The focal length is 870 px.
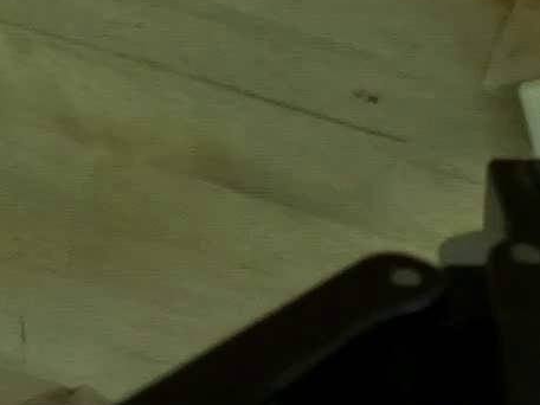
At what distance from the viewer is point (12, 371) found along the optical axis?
0.892 feet

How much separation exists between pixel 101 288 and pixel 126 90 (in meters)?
0.066

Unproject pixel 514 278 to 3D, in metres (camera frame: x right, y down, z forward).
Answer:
(0.034, 0.011, 0.119)

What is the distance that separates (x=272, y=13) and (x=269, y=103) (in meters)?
0.022

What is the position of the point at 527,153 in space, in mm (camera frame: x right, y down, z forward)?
(55, -10, 181)

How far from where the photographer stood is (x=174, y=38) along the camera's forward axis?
0.605 ft

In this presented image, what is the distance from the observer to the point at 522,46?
16.6cm

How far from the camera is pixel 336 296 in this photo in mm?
116

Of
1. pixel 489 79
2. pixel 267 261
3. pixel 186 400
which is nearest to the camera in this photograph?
pixel 186 400

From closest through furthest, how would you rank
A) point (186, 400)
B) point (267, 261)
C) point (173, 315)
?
point (186, 400)
point (267, 261)
point (173, 315)

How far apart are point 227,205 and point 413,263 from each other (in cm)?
9.5

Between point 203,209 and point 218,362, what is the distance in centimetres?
11.0

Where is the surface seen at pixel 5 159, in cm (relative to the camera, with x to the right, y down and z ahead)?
(-6.3, -1.1, 21.8)

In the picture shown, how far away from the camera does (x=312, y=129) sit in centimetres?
19.1

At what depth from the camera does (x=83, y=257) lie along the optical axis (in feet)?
0.766

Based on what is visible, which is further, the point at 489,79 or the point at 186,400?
the point at 489,79

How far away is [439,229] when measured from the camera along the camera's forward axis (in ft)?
0.657

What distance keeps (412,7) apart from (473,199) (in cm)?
4.9

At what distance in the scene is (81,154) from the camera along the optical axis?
0.692ft

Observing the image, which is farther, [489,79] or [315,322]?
[489,79]

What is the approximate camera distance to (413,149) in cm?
18.8

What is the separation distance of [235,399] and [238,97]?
0.335ft
